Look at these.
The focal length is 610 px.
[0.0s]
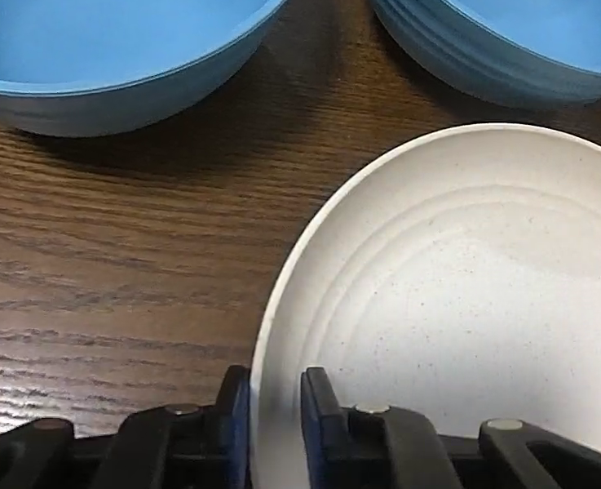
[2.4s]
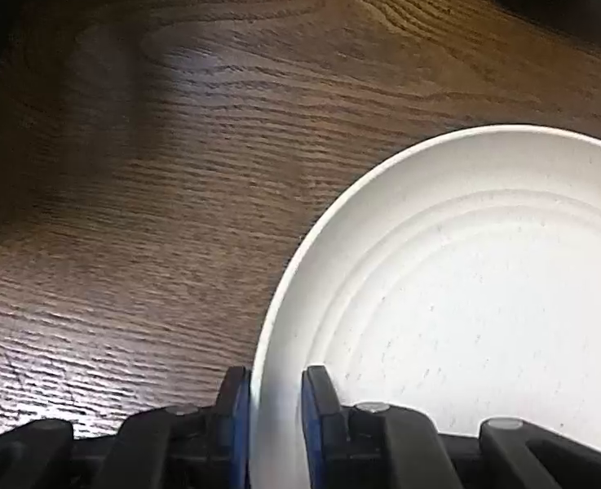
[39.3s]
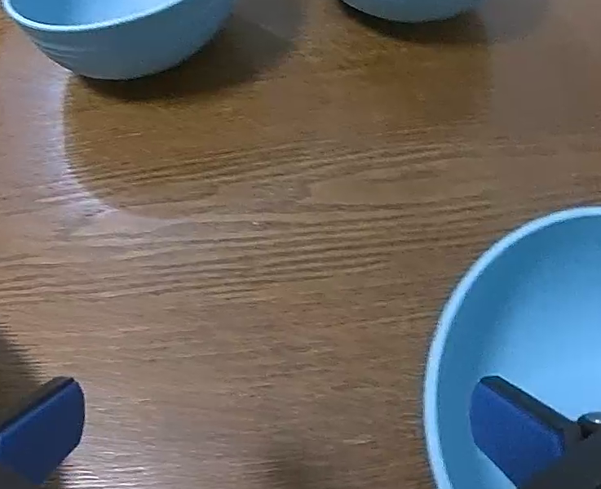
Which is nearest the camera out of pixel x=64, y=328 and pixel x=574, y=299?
Pixel x=574, y=299.
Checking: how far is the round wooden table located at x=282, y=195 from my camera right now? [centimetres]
30.3 cm.
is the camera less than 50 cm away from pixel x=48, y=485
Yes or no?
Yes.
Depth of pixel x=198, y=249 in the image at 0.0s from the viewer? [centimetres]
20.6 cm.
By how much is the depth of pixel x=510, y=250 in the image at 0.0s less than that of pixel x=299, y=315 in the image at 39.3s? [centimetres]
7.5 cm.
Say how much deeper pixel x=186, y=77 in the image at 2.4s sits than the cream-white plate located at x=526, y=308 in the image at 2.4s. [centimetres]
3.0 cm.
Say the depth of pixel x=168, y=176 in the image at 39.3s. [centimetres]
31.4 cm.
